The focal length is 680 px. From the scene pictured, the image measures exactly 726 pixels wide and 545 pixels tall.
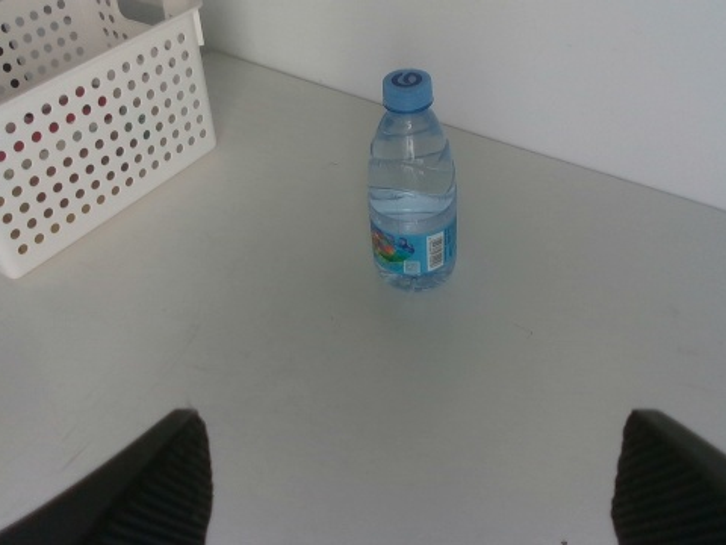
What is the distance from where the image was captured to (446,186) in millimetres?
466

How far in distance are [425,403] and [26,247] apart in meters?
0.342

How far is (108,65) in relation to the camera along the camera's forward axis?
53.9cm

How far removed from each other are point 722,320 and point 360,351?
0.855ft

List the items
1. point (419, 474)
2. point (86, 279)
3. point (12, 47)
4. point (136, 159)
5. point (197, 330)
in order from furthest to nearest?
point (12, 47) → point (136, 159) → point (86, 279) → point (197, 330) → point (419, 474)

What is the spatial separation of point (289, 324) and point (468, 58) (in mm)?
307

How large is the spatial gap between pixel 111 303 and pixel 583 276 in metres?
0.370

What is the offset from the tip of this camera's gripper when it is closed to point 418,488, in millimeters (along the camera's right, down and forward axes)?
(24, 97, 290)

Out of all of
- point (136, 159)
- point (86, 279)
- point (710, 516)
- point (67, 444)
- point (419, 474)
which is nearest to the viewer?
point (710, 516)

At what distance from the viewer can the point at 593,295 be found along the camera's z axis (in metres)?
0.516

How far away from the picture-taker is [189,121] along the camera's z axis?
0.646m

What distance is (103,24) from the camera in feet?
2.265

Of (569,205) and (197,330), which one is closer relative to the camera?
(197,330)

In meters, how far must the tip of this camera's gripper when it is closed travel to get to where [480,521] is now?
0.299

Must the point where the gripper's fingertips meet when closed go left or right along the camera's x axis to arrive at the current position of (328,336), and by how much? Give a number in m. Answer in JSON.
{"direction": "left", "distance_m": 0.034}

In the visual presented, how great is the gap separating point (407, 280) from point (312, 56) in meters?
0.358

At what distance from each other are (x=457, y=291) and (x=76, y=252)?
32.6cm

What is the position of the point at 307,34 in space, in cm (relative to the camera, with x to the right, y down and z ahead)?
(-5.9, -25.6, 73.9)

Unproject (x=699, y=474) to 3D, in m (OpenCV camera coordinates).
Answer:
(0.045, 0.027, 0.090)

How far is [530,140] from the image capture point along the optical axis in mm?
649

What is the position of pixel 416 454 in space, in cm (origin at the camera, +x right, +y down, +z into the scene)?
(3.3, 11.3, 42.6)

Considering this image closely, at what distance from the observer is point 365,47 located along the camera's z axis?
70.2 cm

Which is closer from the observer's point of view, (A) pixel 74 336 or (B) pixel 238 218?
(A) pixel 74 336

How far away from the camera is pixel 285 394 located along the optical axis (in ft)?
1.532

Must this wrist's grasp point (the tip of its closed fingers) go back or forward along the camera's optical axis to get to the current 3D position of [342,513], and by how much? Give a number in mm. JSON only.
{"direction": "forward", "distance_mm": 281}

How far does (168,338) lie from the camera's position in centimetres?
51.1

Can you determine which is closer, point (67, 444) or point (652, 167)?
point (67, 444)
